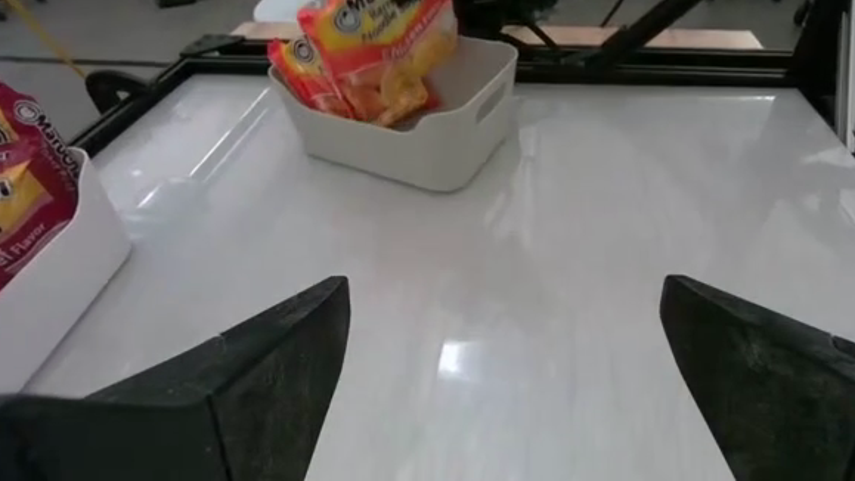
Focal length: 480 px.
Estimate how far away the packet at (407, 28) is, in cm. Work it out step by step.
True size ≈ 11.6 cm
Endpoints: (331, 74), (450, 3)
Apparent size = √((450 - 331)² + (74 - 3)²) = 139 px
Depth = focal length × true size / apparent size = 480 × 11.6 / 139 = 40.1 cm
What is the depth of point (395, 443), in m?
0.256
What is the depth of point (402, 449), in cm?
25.3
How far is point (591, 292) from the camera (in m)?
0.326
